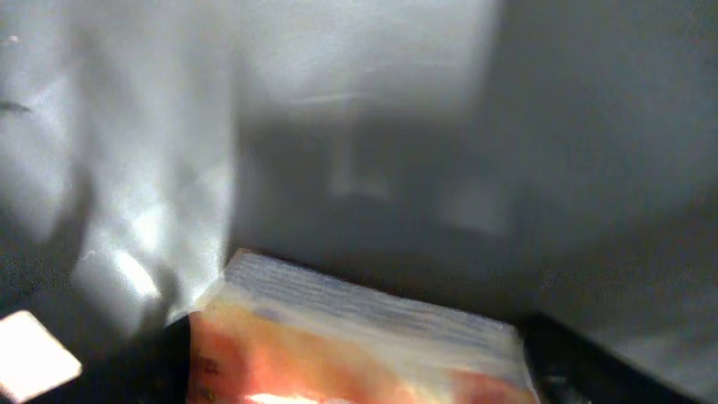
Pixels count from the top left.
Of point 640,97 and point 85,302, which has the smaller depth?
point 640,97

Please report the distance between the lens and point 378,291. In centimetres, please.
9.2

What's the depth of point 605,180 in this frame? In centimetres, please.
7.8

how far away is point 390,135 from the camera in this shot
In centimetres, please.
8.2

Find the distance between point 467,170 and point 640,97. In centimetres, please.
3.6

